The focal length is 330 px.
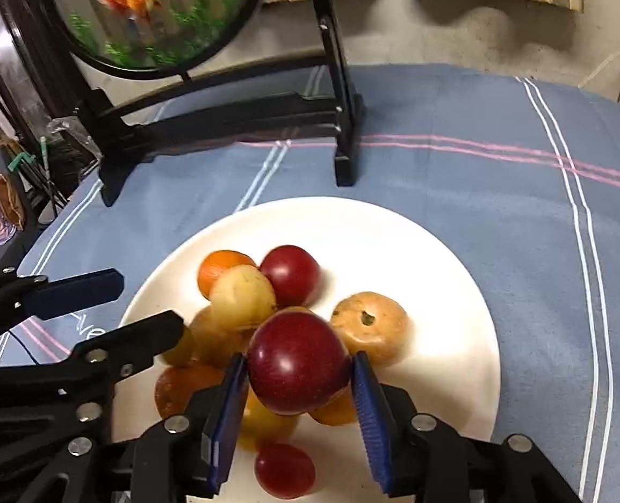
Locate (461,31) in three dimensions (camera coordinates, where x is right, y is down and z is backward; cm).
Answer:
(40.7, -60.2, -67.5)

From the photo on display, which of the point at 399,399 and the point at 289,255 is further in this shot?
the point at 289,255

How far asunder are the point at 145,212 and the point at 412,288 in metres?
0.309

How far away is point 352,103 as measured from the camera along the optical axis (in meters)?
0.318

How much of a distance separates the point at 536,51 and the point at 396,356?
0.942 metres

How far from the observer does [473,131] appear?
294 mm

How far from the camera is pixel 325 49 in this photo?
26.6 centimetres

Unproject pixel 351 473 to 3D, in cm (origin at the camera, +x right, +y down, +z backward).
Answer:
(2.4, 12.1, -15.0)

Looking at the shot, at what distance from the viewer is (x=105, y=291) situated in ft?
0.501

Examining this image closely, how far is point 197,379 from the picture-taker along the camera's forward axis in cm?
16.7

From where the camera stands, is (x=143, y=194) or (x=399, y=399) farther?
(x=143, y=194)

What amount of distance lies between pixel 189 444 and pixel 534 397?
185 mm

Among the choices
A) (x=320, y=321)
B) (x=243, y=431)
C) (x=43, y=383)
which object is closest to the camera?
(x=43, y=383)

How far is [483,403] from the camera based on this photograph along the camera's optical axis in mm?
136

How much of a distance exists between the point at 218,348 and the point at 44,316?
0.345 ft

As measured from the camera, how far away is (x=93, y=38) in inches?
10.72

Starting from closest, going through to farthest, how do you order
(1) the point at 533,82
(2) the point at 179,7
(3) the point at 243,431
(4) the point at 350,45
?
(3) the point at 243,431
(2) the point at 179,7
(1) the point at 533,82
(4) the point at 350,45

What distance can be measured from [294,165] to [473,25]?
748 mm

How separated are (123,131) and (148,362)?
433 millimetres

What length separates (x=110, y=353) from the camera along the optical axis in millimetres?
99

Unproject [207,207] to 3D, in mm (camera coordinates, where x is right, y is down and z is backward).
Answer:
(-105, -47, -329)

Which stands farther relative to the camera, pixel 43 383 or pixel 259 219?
pixel 259 219

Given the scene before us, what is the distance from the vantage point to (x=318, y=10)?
0.237 meters
